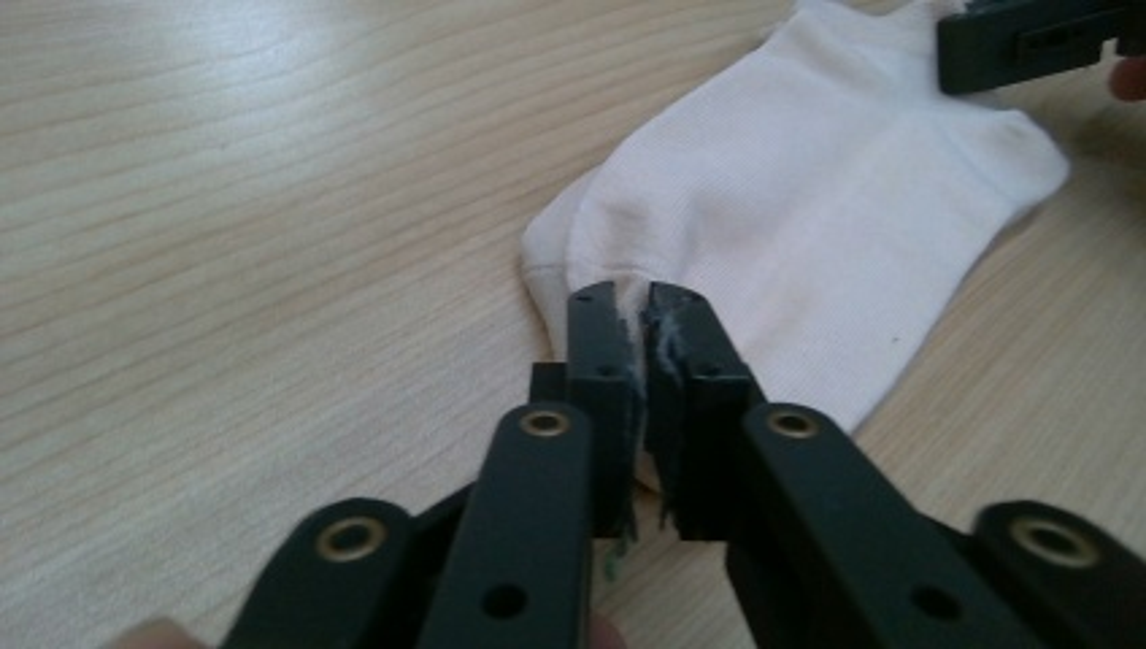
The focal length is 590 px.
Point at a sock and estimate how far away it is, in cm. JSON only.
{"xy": [814, 196], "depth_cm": 14.2}
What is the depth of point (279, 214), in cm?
12.0
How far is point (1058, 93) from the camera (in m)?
0.229
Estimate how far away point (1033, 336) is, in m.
0.153
